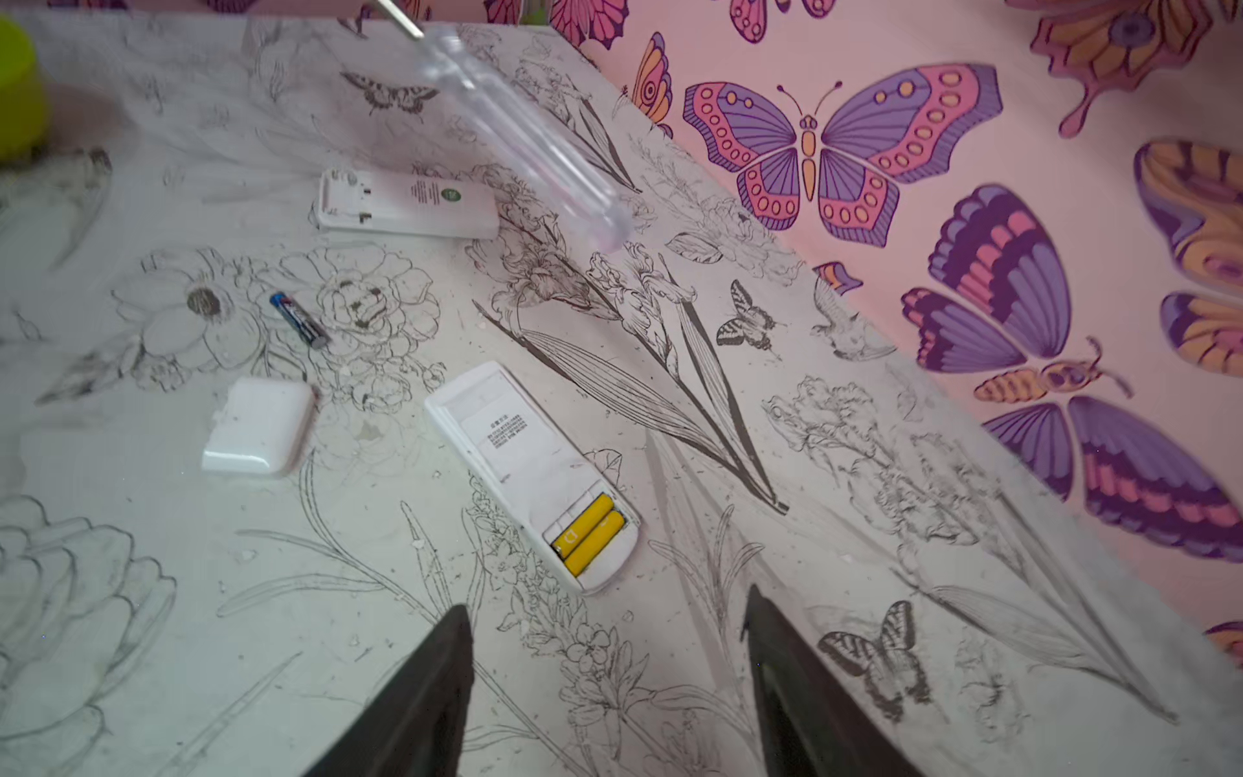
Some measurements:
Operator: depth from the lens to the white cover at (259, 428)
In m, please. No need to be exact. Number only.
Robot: 0.23
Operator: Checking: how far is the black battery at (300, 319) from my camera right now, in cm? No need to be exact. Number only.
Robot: 27
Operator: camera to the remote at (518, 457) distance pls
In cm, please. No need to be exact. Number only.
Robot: 26
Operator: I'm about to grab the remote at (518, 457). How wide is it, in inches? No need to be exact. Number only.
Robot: 2
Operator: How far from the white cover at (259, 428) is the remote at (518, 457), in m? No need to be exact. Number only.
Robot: 0.13
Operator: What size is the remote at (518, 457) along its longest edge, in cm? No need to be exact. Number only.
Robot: 15
